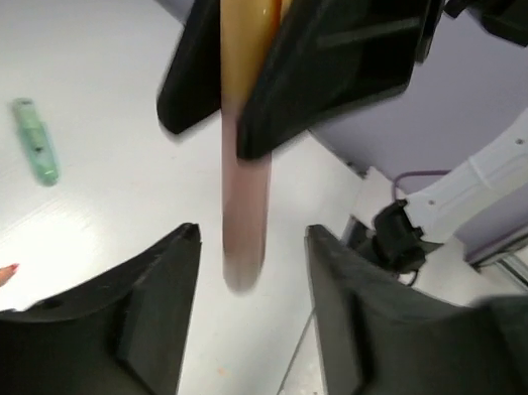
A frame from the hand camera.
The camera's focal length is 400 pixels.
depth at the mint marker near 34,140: 44.4 cm
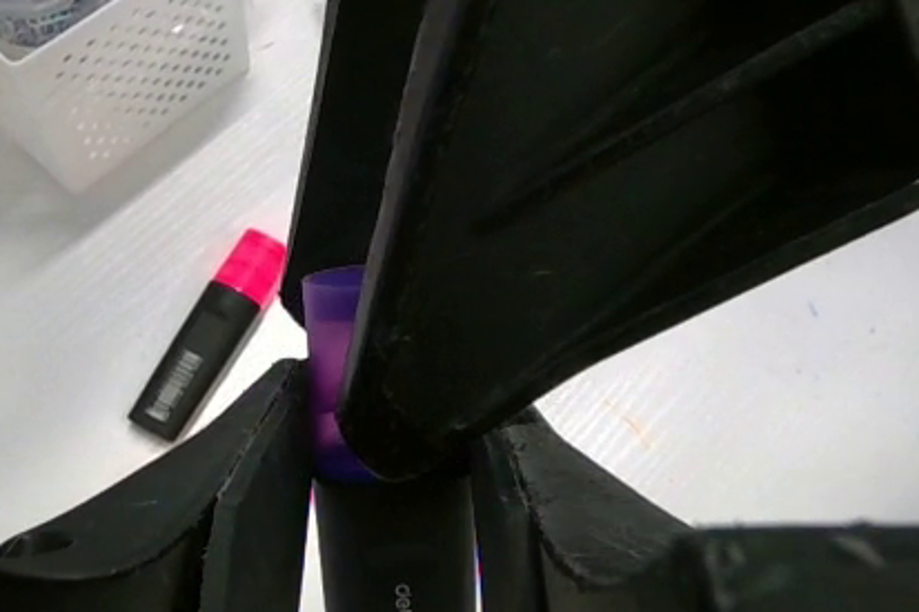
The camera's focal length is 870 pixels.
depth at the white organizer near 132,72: 39.2 cm
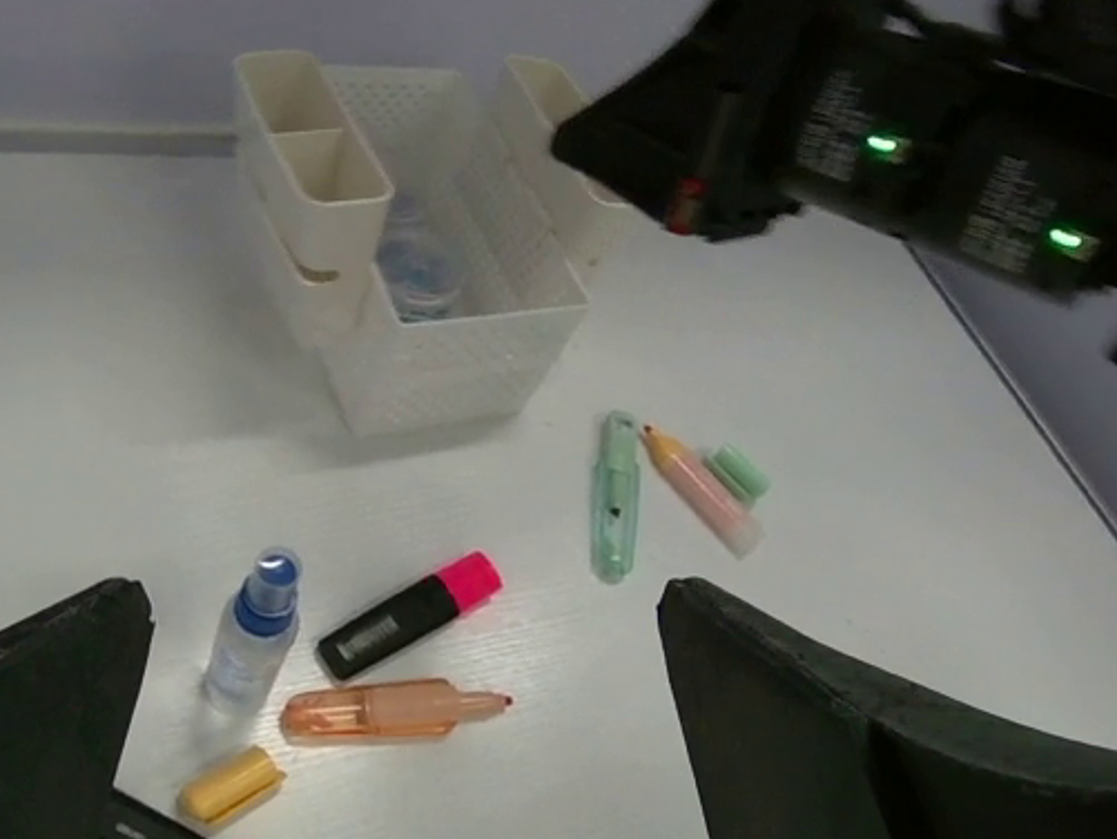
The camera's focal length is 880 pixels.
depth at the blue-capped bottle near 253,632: 33.4 cm
